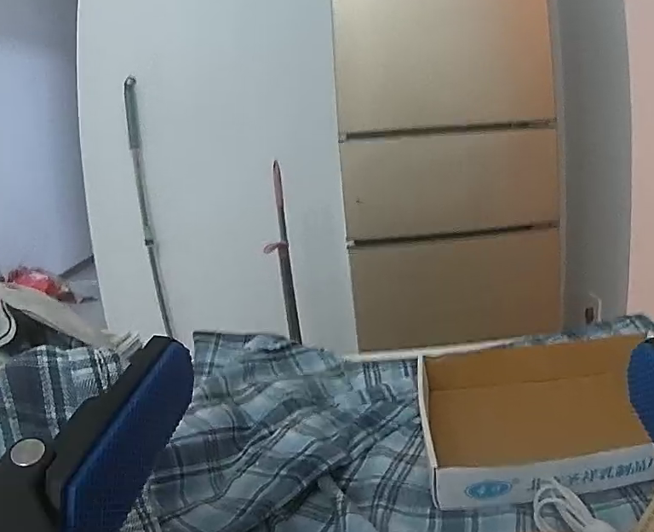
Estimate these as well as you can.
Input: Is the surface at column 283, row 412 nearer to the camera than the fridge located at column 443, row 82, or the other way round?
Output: The surface at column 283, row 412
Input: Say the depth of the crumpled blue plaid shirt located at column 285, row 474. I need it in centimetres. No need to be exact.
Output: 36 centimetres
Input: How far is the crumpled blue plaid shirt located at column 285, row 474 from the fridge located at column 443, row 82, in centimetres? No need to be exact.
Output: 99 centimetres
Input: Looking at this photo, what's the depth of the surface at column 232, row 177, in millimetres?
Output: 1706 millimetres
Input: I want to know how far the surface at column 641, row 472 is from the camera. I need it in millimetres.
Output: 308 millimetres
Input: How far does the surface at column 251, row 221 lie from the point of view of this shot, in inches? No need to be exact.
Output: 69 inches
